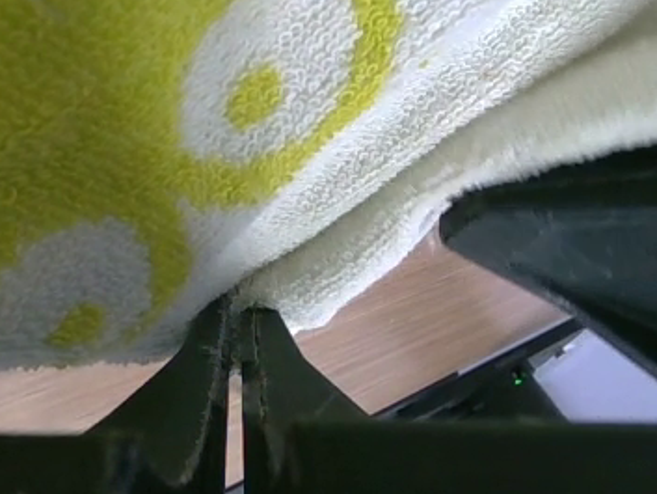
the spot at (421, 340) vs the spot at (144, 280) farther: The spot at (421, 340).
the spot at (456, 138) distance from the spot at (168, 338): 0.060 m.
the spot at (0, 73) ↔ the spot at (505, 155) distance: 0.088 m.
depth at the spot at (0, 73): 0.065 m.
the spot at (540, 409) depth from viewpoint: 0.509 m.
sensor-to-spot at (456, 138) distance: 0.127 m.
